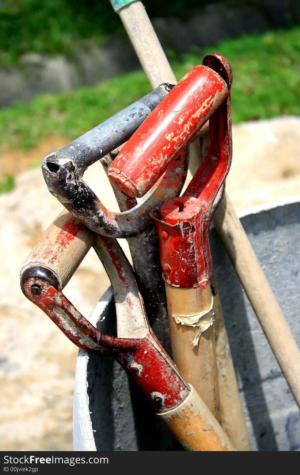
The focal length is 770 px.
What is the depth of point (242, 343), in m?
1.115
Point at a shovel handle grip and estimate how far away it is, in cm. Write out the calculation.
Position in the image: (61, 248)
Opposite edges: (21, 273), (82, 223)
Apparent size = √((82 - 21)² + (273 - 223)²) = 79 px
True size ≈ 8.5 cm
Depth = focal length · true size / apparent size = 770 · 8.5 / 79 = 82.8 cm
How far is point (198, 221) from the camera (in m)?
0.833
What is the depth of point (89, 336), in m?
0.827
